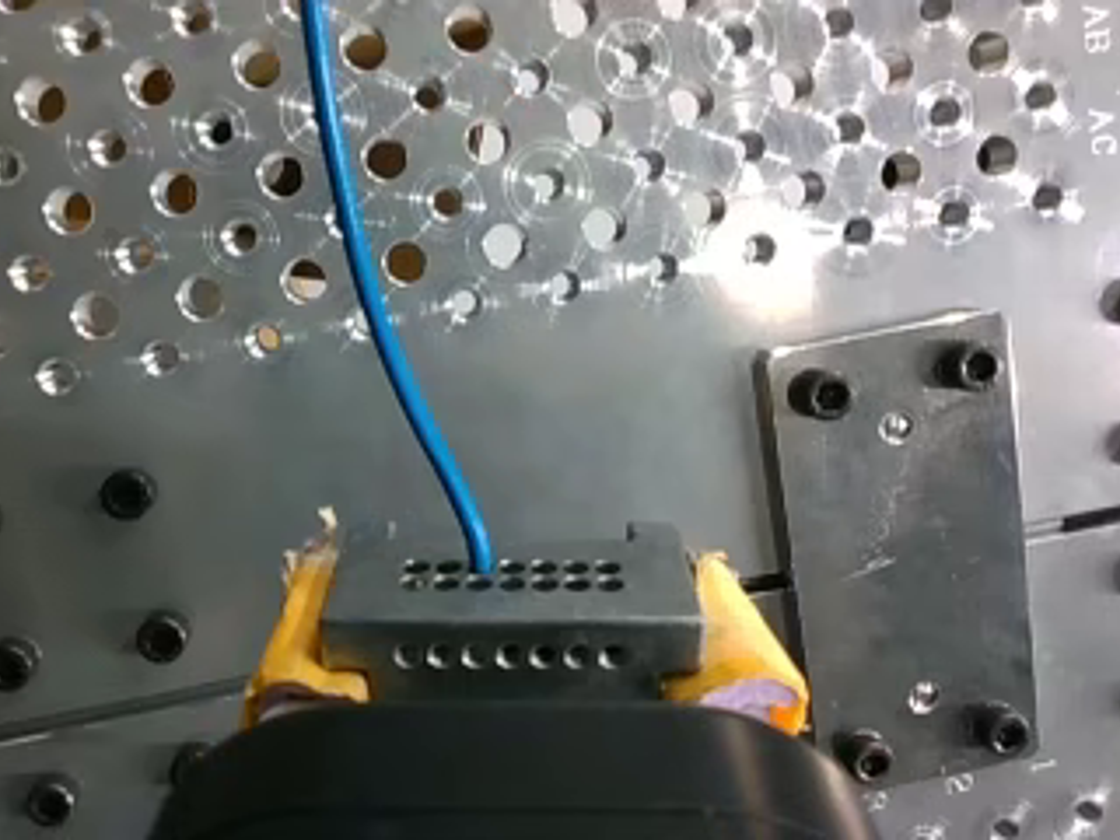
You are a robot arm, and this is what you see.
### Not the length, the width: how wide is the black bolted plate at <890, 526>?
5.2 cm

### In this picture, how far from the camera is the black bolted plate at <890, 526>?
22.1 cm

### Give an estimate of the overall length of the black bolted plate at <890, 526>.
9.9 cm

